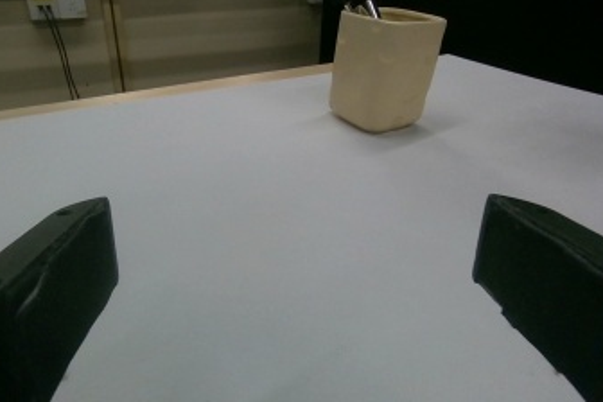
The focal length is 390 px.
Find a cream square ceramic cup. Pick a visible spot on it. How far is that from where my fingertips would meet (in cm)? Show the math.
Where the fingertips would meet: at (290, 212), depth: about 11.4 cm
Cream square ceramic cup: at (386, 47), depth: about 35.0 cm
Ahead = object depth - fingertip depth = 35.0 - 11.4 = 23.6 cm
Right of the fingertips: about 10.7 cm
Down from the fingertips: about -13.3 cm
Distance = sqrt(ahead^2 + right^2 + down^2) = sqrt(23.6^2 + 10.7^2 + (-13.3)^2) = 29.1 cm
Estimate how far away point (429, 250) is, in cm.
25.2
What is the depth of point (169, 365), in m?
0.178
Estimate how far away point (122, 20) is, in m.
1.389
